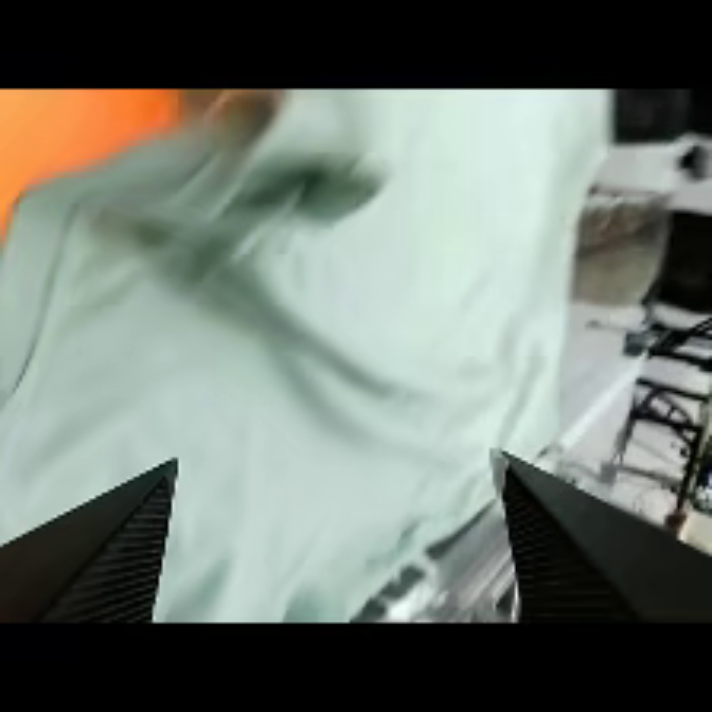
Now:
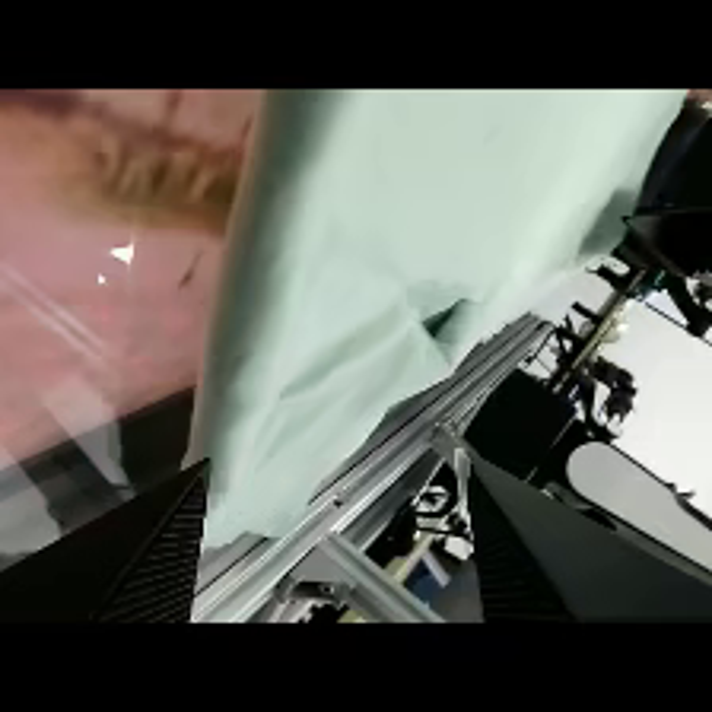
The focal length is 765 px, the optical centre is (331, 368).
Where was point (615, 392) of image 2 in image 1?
out of view
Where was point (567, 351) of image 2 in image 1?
[688, 446]
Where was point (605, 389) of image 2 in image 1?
out of view
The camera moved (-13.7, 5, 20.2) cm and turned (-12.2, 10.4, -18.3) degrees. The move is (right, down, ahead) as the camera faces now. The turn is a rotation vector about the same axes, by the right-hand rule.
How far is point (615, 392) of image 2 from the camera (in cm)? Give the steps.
Same point in image 1: out of view, so can't triangulate
Depth by eye ≈ 290.8 cm
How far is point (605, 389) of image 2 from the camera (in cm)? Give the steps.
Same point in image 1: out of view, so can't triangulate
Depth by eye ≈ 291.2 cm
